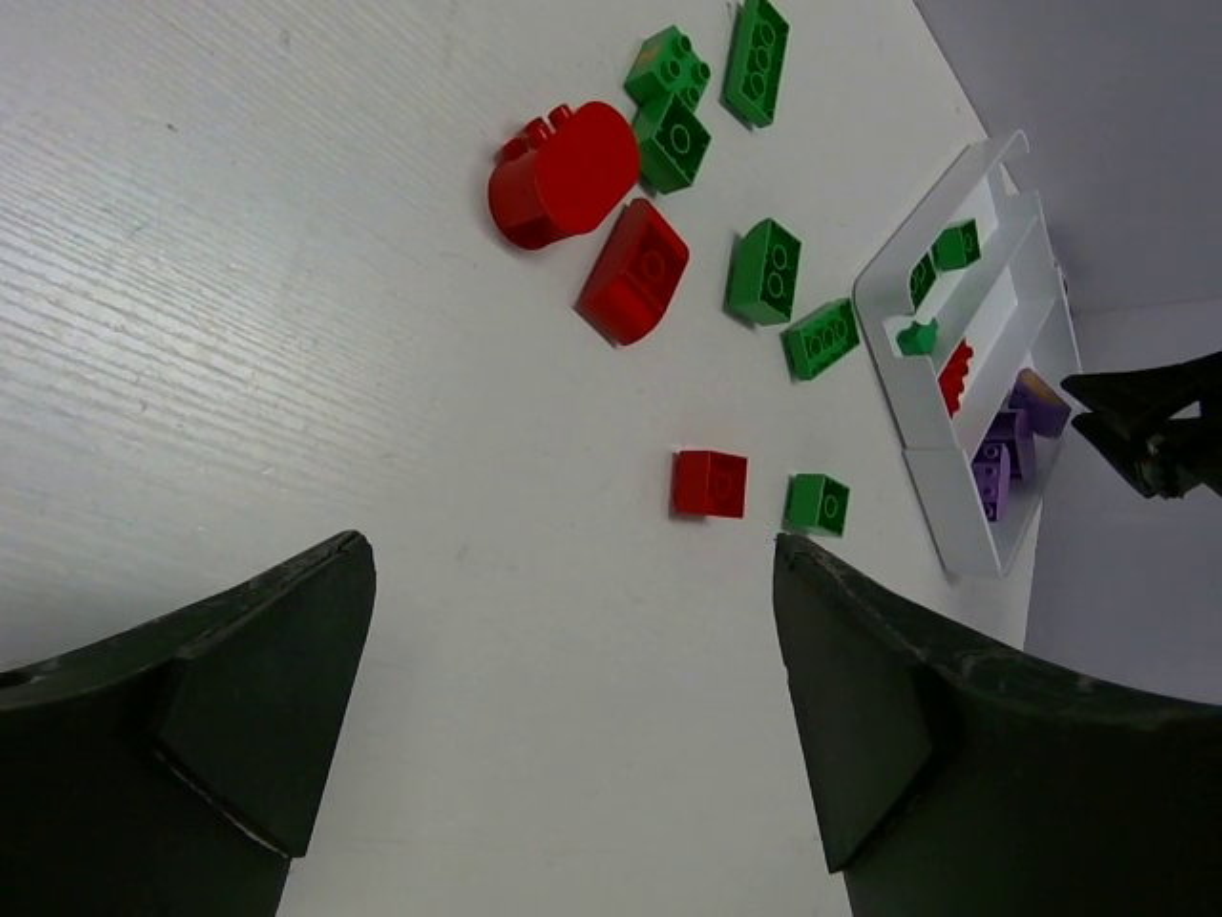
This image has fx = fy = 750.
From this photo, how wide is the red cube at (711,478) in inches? 1.5
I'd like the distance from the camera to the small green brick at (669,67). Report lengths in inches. 13.6
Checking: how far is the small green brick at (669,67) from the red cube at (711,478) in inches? 7.6
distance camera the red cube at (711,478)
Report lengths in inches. 14.6
